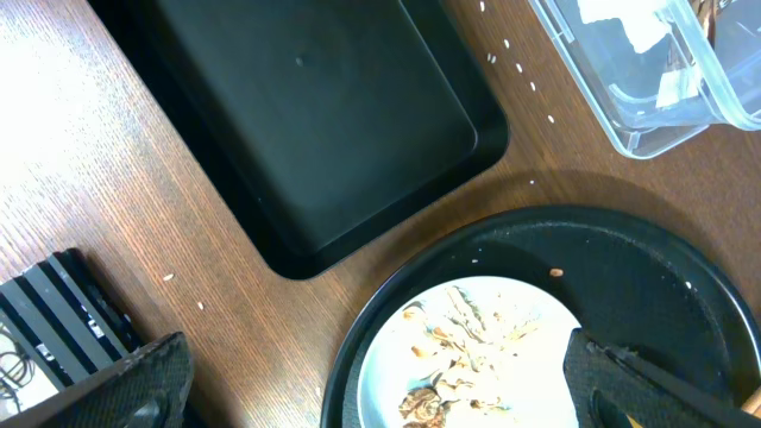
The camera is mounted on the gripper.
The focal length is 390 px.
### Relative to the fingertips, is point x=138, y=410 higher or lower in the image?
Lower.

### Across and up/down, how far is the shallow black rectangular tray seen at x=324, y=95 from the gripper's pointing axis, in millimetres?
Left by 42 millimetres, then up by 26 millimetres.

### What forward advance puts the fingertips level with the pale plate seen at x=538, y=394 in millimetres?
147 millimetres.

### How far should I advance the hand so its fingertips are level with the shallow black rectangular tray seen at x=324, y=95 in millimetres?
224 millimetres.

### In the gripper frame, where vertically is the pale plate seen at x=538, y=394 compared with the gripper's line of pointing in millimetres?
Down by 198 millimetres.

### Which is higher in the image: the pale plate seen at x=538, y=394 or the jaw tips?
The jaw tips.

